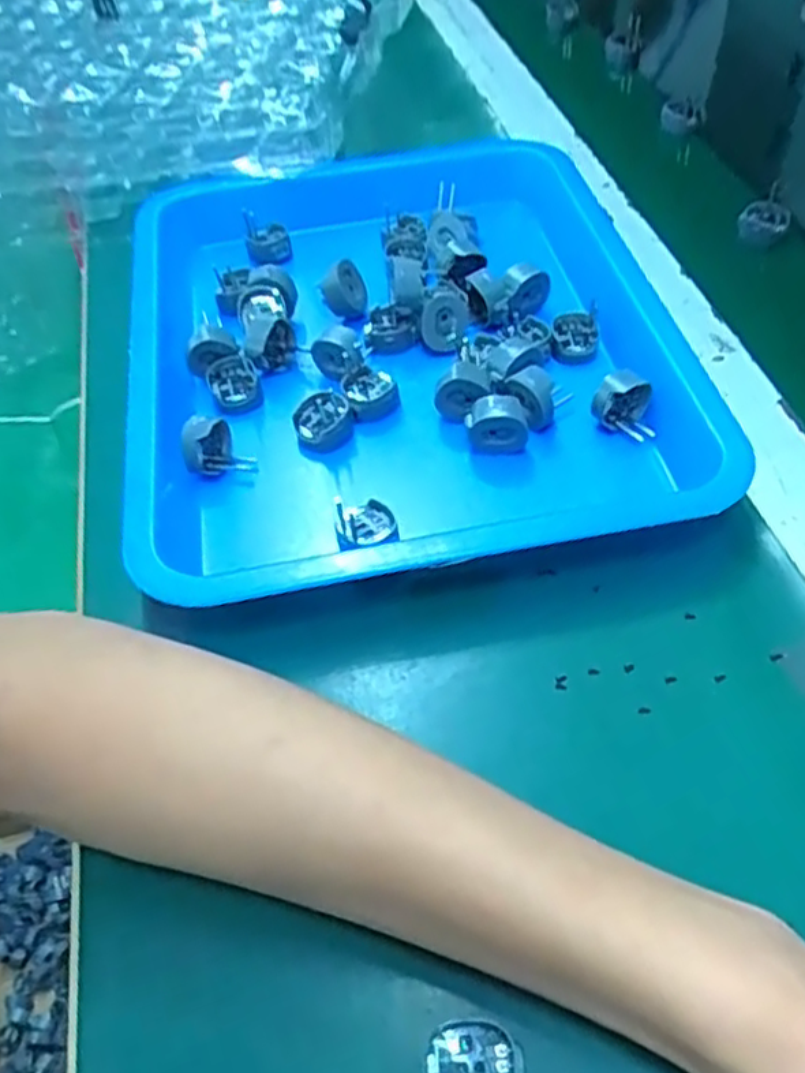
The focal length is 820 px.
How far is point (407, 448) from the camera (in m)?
0.408
